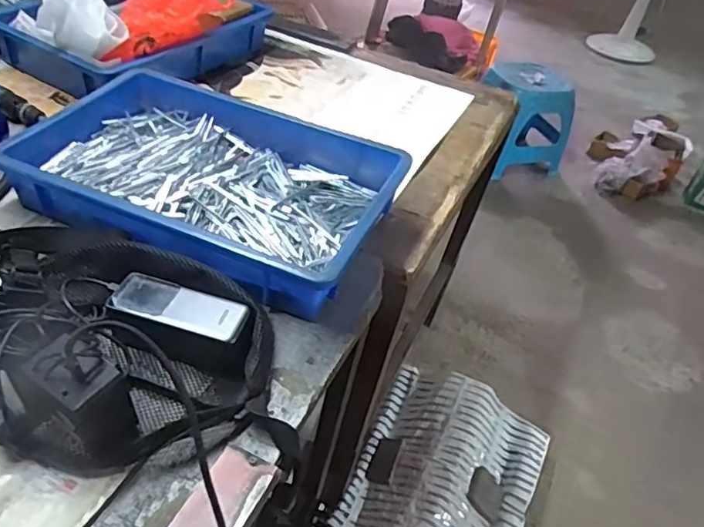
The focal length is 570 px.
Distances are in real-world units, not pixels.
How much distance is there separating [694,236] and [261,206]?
67.18 inches

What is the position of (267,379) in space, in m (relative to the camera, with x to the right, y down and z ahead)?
(-0.080, 0.110, 0.530)

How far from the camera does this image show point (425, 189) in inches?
32.41

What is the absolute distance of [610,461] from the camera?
4.111ft

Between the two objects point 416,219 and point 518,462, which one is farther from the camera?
point 518,462

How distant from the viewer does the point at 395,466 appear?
1.082 m

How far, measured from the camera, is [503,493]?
3.571 ft

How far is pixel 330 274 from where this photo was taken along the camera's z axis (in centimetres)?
55.5

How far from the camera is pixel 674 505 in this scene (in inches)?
47.26

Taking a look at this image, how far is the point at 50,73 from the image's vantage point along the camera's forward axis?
944mm

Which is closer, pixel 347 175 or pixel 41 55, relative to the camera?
pixel 347 175

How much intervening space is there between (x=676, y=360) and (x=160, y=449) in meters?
1.405

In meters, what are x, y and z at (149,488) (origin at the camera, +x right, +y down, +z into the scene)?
(-0.161, 0.180, 0.434)

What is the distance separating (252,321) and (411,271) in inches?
9.33

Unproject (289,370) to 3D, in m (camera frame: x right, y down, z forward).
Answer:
(-0.062, 0.105, 0.549)

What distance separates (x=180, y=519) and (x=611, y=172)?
6.522ft

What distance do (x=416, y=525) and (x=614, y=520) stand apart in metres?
0.451

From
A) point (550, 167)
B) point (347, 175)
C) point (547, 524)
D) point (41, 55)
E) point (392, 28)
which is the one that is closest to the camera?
point (347, 175)

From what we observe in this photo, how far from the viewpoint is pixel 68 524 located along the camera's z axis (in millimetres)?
403

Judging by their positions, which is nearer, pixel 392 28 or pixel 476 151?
pixel 476 151

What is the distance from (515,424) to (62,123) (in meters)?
1.005

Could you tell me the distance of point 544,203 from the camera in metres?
1.943

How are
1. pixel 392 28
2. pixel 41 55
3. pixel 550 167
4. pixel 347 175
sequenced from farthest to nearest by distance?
1. pixel 550 167
2. pixel 392 28
3. pixel 41 55
4. pixel 347 175
